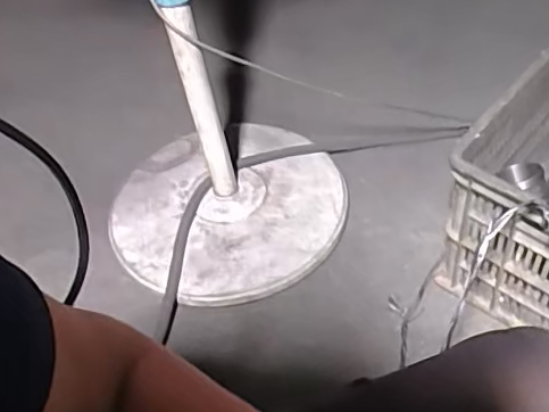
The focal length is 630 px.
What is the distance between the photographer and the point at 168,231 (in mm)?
1018

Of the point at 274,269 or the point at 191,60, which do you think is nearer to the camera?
the point at 191,60

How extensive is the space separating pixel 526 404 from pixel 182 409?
20.3 cm

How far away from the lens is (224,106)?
1451mm

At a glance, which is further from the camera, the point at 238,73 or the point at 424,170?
the point at 238,73

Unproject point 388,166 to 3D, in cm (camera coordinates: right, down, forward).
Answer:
(20.0, -6.9, 109.8)

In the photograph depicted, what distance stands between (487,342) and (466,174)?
36.8cm

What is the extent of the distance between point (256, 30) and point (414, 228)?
30.12 inches

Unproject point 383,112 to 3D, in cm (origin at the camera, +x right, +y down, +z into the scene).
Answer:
(19.7, -17.0, 113.2)

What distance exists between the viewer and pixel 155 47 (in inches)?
52.73

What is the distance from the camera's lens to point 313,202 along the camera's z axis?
1.035 m

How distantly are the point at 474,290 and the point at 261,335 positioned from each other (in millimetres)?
315

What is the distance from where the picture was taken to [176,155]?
112.0 cm

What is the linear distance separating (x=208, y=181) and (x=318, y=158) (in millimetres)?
190

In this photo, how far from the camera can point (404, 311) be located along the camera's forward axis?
2.955 ft

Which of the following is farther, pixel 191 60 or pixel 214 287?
pixel 214 287

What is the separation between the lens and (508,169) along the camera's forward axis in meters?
0.885

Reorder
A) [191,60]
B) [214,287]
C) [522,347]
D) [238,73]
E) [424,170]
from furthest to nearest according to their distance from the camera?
[238,73] → [424,170] → [214,287] → [191,60] → [522,347]

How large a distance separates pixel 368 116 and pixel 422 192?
0.612 feet

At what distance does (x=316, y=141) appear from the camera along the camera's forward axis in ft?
3.821

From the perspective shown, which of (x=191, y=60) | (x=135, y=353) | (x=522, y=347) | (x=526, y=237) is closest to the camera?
(x=135, y=353)

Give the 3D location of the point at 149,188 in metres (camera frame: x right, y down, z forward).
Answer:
(-0.205, -0.029, 1.100)

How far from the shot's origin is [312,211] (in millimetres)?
1025
